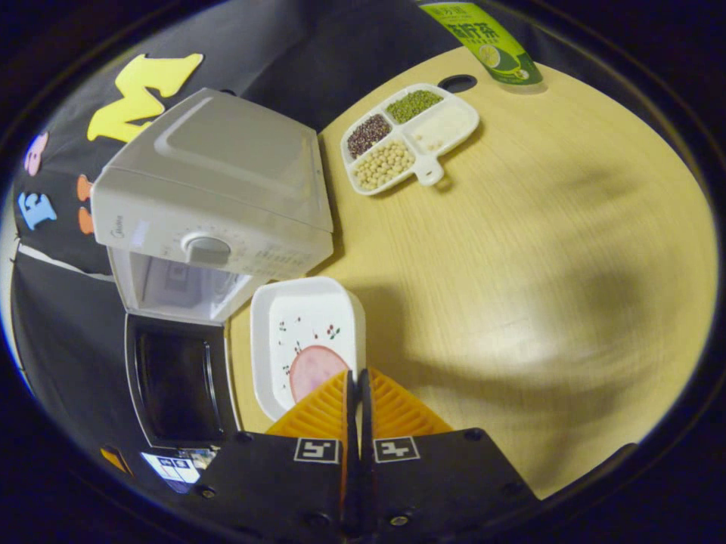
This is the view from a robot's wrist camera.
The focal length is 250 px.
Is the white plate at pixel 305,333 less than 5 in from the camera?
nope
Is the point at 282,362 less than 20 in from the camera?
yep
Is the point at 234,312 less than 9 in from the camera?
nope
Is the point at 509,312 less than 3 in from the camera?
nope
Is the pink food slice at pixel 314,370 less than 10 in from the camera?
yep
Is the point at 307,412 less than 1.6 in from the camera?
nope
Judging by depth only, is the point at 274,387 nearer to the viewer than the point at 307,113?
yep
depth from camera for the point at 349,258
Measure in inches. Roughly is fine.
Estimated at 10 in.
